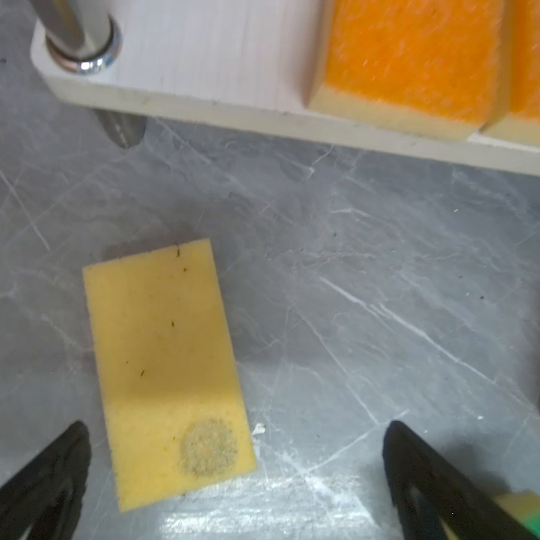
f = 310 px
In a frame centered on the pale sponge at <175, 412> with image x pointing right, is the x coordinate of the orange-topped rectangular foam sponge at <407, 69> negative or positive?
A. negative
B. positive
-> B
Turning the picture 90 degrees clockwise into portrait, which half would hold the pale sponge at <175, 412>, the bottom or top?
A. top
B. bottom
-> A
Sweeping sideways from the photo's centre, which direction gets you to the orange-topped rectangular foam sponge at <407, 69> before you hit the edge, left or right?
A. right
B. left
-> A
